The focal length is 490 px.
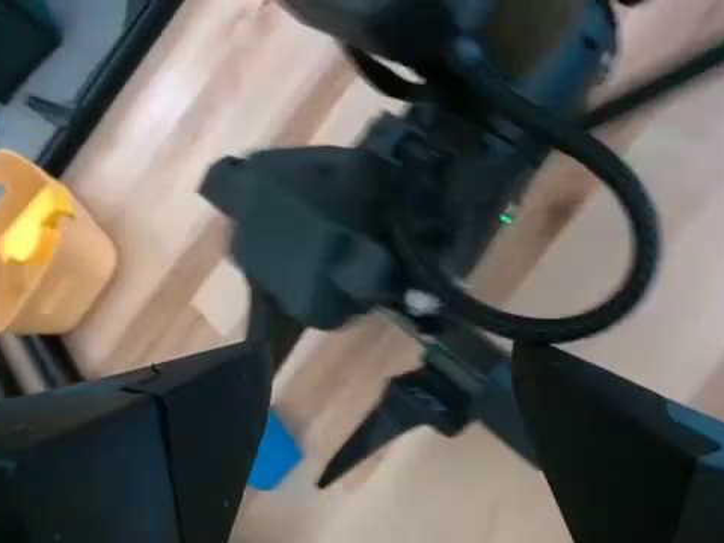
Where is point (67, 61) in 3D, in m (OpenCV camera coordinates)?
(-1.329, -0.947, 2.147)

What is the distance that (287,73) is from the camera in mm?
370

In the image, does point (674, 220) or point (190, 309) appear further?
point (190, 309)

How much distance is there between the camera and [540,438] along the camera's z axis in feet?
0.309

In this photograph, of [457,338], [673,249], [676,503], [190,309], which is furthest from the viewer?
[190,309]

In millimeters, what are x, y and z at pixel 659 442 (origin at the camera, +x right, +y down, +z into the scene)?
(38, 22, 63)

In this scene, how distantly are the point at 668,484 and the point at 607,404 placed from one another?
14 mm

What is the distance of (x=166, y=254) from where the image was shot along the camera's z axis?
0.365m

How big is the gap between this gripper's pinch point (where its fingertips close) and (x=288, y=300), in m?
0.049

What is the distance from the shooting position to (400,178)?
156mm

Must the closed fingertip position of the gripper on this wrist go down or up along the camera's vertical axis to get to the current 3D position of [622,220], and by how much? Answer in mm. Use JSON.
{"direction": "up", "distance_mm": 45}

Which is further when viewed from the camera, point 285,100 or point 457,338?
point 285,100

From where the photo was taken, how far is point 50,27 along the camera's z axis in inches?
88.12

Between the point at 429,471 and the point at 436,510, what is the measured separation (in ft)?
0.061

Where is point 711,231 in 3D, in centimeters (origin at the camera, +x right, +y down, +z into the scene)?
(16.2, -1.9, 23.0)

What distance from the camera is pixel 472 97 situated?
14.7 cm

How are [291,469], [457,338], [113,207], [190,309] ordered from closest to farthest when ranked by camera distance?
[457,338] < [291,469] < [190,309] < [113,207]

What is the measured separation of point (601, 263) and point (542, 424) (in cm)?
17.7

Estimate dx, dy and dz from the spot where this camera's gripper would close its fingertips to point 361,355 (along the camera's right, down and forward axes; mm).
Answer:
(-7, 28, 172)

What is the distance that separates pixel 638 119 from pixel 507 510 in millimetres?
208

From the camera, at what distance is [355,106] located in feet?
1.098

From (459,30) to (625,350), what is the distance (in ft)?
0.576

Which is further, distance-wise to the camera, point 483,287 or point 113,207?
point 113,207

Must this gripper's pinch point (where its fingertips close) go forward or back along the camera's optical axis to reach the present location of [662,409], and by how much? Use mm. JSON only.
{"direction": "back", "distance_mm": 38}

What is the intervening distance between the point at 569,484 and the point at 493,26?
0.351 feet

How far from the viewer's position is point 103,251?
0.372m

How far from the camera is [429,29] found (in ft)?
0.400
